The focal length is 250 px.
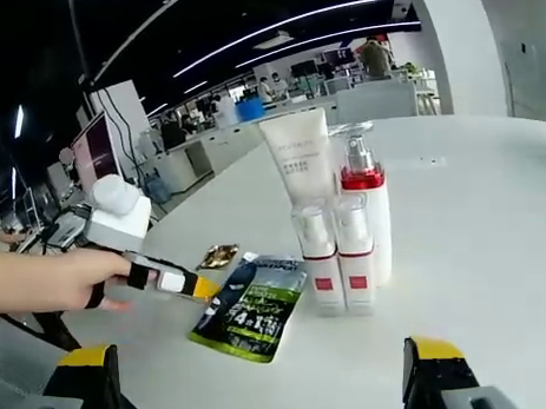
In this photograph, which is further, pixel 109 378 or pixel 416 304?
pixel 416 304

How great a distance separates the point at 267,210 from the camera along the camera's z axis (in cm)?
49.8

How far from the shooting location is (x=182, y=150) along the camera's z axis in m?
3.61

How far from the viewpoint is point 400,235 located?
30.3 centimetres

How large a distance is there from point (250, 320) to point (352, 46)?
17.508ft

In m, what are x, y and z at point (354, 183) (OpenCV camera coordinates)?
(0.066, -0.018, 0.195)

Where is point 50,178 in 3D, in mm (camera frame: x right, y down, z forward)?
(-4025, -642, 3156)

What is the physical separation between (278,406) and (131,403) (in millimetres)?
172

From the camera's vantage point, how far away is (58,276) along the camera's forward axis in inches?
6.16

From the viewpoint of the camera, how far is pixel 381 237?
0.21 metres

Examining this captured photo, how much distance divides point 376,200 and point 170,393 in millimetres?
274

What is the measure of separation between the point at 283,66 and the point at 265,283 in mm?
5577

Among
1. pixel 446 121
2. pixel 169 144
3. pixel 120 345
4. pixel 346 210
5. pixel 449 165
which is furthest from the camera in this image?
pixel 169 144

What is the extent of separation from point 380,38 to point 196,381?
580.2 centimetres

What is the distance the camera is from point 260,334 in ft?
0.76

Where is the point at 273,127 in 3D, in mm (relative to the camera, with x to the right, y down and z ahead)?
(0, -68, 212)

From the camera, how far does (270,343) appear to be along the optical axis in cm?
21.7

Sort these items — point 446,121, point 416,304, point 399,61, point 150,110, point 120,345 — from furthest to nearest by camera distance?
point 150,110 > point 399,61 > point 446,121 > point 120,345 > point 416,304

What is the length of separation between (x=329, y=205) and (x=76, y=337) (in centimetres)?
47.7

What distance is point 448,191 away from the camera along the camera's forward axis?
35.1cm

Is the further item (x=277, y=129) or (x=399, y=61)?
(x=399, y=61)

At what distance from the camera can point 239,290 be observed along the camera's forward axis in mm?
299

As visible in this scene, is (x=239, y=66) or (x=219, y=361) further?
(x=239, y=66)
